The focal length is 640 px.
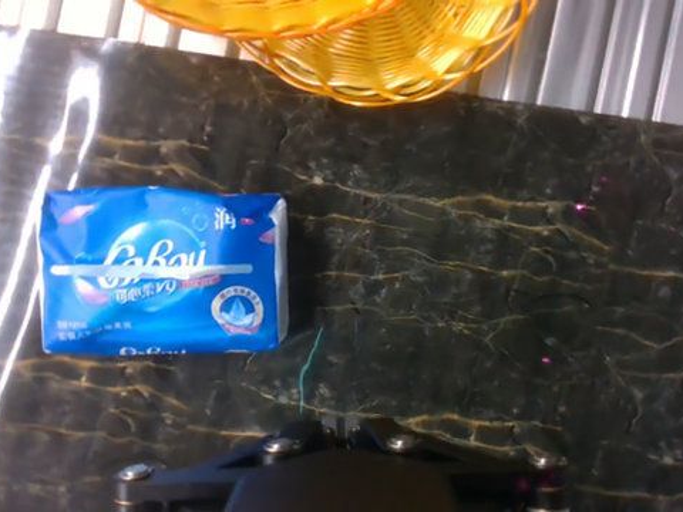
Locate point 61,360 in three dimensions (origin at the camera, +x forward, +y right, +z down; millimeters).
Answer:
(428, -183, 69)

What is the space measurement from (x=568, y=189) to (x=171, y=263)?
259 mm

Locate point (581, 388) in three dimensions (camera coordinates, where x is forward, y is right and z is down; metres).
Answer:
(0.426, 0.159, 0.088)

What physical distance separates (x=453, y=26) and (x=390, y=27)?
4.0 centimetres

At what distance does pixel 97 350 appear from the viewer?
0.396 meters

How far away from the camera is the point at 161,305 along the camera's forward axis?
1.246ft

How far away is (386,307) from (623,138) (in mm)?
194

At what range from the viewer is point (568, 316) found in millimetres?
426

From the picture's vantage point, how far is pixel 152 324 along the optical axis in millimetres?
385

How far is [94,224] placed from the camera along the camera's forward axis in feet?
1.255

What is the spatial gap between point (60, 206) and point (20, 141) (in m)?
0.077

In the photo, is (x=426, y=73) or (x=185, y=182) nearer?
(x=426, y=73)

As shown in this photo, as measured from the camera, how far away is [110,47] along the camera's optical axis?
42.7 cm

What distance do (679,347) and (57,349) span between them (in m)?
0.395

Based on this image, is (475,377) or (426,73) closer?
(426,73)

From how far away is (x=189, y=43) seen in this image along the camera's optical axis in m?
0.427

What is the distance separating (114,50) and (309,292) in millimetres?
204

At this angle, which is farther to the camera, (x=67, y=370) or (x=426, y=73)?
(x=67, y=370)

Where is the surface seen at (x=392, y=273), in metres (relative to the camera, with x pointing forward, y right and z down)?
(0.427, 0.034, 0.012)

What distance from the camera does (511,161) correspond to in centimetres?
42.5

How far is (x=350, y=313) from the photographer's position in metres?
0.427
